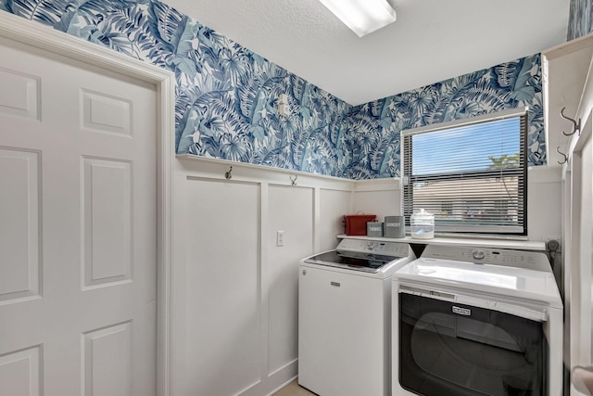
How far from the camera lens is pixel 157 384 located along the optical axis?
1.54 metres

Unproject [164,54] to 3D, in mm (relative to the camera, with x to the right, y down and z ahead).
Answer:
(-731, -795, 1545)

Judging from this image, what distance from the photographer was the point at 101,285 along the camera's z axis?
138 cm

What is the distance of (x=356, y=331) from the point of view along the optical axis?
6.07ft

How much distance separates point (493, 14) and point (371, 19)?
0.71 meters

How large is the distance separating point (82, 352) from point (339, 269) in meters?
1.48

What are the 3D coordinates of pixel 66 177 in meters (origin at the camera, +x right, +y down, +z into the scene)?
(-1.05, -0.09, 1.27)

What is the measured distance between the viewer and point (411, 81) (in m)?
2.45

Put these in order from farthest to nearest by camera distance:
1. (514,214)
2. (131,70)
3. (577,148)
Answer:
1. (514,214)
2. (131,70)
3. (577,148)

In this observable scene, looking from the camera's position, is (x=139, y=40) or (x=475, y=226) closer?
(x=139, y=40)

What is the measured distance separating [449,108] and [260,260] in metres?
2.05

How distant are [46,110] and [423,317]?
85.2 inches

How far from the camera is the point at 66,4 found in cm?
123

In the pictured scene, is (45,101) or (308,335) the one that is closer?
(45,101)

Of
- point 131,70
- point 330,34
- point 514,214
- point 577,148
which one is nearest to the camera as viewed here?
point 577,148

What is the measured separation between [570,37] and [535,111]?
563 millimetres

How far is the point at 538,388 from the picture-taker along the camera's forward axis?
129 cm

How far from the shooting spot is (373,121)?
2898 mm

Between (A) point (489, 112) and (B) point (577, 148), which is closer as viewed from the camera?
(B) point (577, 148)

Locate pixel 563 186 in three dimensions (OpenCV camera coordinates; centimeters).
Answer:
(174, -7, 181)

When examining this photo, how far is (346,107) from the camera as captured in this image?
3.03m

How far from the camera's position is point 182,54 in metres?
1.62

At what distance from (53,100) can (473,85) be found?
280 centimetres
